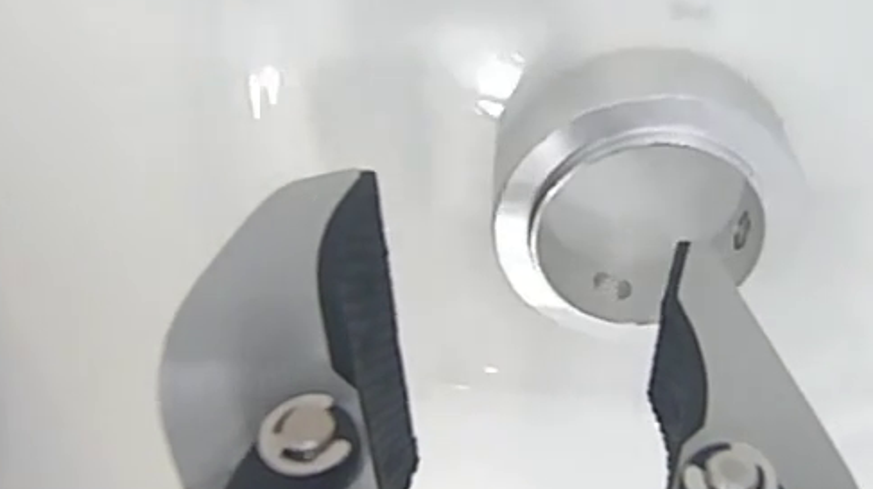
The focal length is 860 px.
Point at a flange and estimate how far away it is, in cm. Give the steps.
Position in the image: (630, 156)
Endpoints: (497, 186), (795, 186)
Apparent size = 795 − 497 = 298 px
True size ≈ 4.7 cm
Distance from the camera = focal length × true size ÷ apparent size = 860 × 4.7 ÷ 298 = 13.6 cm
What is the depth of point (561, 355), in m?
0.170
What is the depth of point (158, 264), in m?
0.154
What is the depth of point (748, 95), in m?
0.129
